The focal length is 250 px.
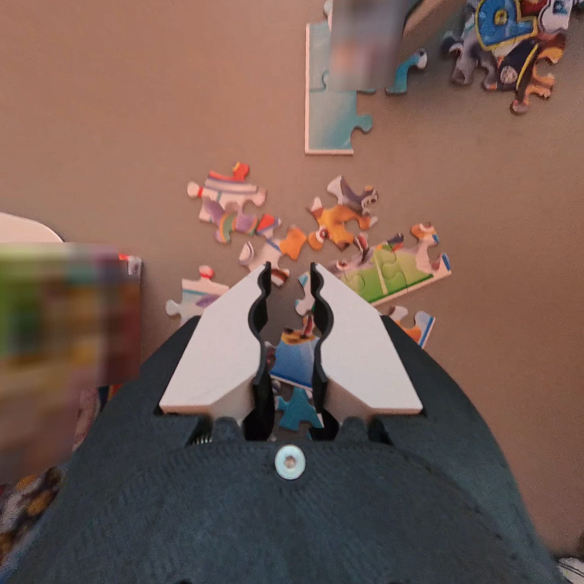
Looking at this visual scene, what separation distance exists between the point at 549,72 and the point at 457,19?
6.9cm

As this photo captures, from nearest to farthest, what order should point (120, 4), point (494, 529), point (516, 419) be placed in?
point (494, 529) < point (120, 4) < point (516, 419)

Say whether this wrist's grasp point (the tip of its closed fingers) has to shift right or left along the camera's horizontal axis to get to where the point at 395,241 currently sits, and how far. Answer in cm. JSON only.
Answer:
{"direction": "right", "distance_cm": 7.1}

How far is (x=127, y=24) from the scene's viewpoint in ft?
0.506

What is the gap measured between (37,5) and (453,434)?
0.304 metres

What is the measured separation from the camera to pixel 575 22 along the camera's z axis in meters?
0.156

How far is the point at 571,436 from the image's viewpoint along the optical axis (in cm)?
18.4

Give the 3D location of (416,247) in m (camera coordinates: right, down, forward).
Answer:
(0.086, -0.031, 0.170)

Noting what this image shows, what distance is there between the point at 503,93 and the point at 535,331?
0.163m

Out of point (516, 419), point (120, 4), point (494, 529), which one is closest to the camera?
point (494, 529)

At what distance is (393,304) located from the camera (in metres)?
0.173

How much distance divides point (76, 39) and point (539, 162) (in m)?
0.311

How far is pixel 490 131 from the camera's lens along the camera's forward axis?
16.2cm

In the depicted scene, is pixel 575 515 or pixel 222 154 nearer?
pixel 222 154

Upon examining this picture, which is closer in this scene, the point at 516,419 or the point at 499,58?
the point at 499,58

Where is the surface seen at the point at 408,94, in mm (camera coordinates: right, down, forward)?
(76, -129, 160)

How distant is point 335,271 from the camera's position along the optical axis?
17.1 centimetres

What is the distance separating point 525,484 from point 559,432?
0.048 m

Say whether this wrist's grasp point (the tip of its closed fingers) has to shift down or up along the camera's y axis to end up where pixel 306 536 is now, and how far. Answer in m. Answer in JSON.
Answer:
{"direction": "down", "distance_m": 0.056}

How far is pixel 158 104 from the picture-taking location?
15.9 centimetres

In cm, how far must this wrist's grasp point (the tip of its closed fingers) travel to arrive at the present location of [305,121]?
9.8

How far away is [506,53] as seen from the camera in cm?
15.7

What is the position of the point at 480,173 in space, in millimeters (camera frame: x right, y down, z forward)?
(127, -80, 165)

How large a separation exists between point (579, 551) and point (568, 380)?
14.4cm

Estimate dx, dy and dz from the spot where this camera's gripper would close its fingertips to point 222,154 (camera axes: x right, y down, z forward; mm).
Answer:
(-46, -76, 11)

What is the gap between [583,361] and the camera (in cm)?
17.8
